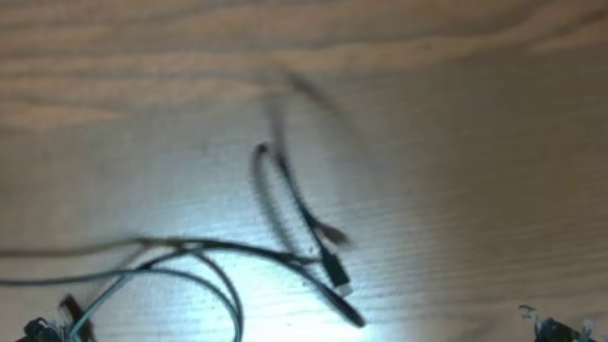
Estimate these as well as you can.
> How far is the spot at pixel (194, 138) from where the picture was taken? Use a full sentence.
The depth of the spot at pixel (194, 138) is 28.9 centimeters.
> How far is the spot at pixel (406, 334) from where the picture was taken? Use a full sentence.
The depth of the spot at pixel (406, 334) is 32.0 centimeters.
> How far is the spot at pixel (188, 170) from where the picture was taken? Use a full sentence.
The depth of the spot at pixel (188, 170) is 29.3 centimeters.
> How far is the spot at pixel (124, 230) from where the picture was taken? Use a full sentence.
The depth of the spot at pixel (124, 230) is 30.2 centimeters.
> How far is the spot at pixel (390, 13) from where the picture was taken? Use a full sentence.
The depth of the spot at pixel (390, 13) is 27.4 centimeters.
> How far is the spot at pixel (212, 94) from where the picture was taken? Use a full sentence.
The depth of the spot at pixel (212, 94) is 28.3 centimeters.
